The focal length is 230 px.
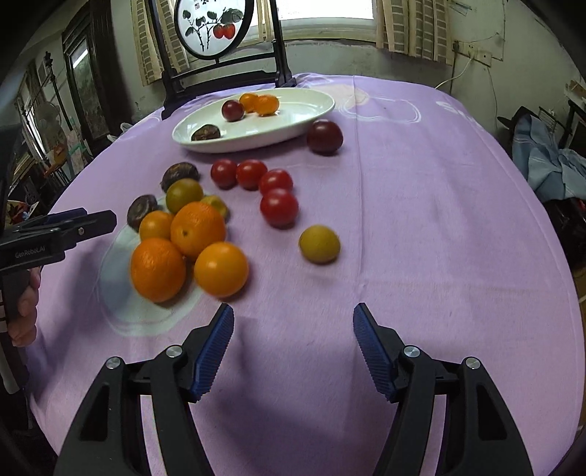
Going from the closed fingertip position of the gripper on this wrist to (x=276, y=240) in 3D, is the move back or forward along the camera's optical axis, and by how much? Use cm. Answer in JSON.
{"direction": "forward", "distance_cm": 4.5}

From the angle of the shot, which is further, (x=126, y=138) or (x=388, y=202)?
(x=126, y=138)

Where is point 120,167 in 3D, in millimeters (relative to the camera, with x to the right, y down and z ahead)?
(-337, -159, 320)

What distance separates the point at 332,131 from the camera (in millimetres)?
223

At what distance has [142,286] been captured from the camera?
0.407 ft

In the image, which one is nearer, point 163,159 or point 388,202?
point 388,202

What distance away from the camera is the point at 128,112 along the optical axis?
3.594ft

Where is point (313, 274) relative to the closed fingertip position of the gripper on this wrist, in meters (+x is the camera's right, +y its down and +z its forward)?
(0.012, -0.020, 0.022)

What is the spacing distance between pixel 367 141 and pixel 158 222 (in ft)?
0.818

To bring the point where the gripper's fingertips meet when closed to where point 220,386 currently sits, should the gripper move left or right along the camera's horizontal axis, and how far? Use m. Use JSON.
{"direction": "left", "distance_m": 0.045}

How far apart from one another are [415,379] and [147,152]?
0.477 m

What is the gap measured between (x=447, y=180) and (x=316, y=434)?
9.89 inches

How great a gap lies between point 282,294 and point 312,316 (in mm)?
26

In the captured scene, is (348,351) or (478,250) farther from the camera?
(478,250)

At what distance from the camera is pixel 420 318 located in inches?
4.69

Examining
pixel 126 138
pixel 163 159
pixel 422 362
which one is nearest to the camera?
pixel 422 362

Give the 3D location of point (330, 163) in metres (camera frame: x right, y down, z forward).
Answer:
(0.040, -0.094, 0.232)

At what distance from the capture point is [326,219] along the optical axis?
0.597ft

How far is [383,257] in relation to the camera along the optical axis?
0.151 m

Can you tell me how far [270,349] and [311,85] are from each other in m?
0.544

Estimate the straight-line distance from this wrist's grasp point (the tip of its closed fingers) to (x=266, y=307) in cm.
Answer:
2.2

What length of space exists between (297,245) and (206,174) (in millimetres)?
156

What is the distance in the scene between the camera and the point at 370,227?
171 millimetres

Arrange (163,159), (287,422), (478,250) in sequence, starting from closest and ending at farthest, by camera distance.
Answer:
(287,422)
(478,250)
(163,159)

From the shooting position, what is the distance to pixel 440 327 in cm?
11.2

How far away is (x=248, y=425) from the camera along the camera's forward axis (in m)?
0.095

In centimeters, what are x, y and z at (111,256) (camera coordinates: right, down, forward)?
(-19.6, 0.8, 18.3)
